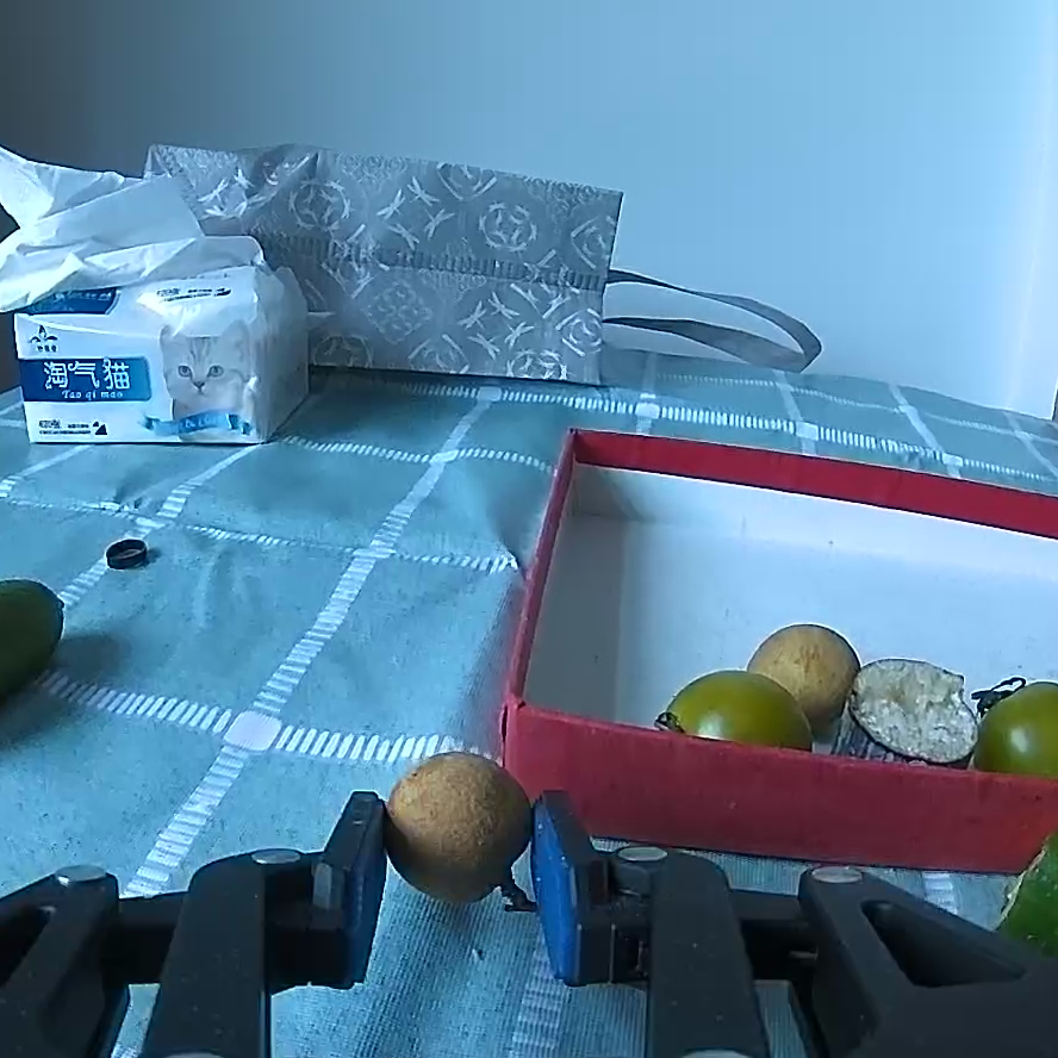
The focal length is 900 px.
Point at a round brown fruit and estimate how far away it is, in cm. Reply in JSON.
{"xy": [456, 809], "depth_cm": 13.6}
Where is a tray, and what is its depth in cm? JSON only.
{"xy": [676, 552], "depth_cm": 32.3}
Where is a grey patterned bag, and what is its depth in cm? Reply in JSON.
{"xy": [423, 266], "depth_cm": 49.3}
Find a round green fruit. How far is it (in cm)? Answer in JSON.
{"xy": [735, 708], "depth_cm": 18.9}
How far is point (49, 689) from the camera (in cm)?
23.9
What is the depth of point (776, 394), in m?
0.54
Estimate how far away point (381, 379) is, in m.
0.51
